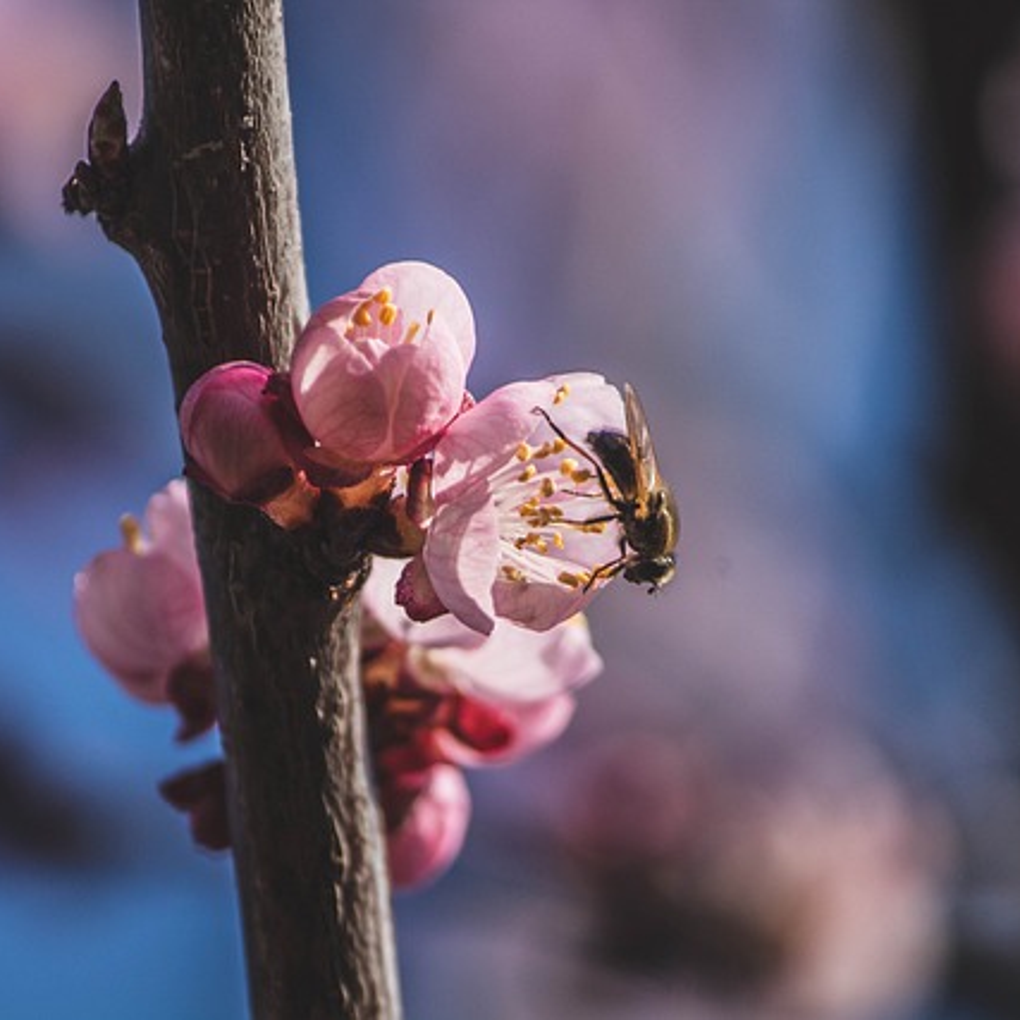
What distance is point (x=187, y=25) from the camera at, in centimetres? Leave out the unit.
13
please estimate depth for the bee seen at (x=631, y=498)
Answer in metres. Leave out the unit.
0.15
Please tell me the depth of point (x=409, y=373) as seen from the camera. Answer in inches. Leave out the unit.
5
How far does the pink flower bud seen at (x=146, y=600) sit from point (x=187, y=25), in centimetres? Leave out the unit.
3
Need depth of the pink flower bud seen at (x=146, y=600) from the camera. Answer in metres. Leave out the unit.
0.14
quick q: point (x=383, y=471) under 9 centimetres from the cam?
No
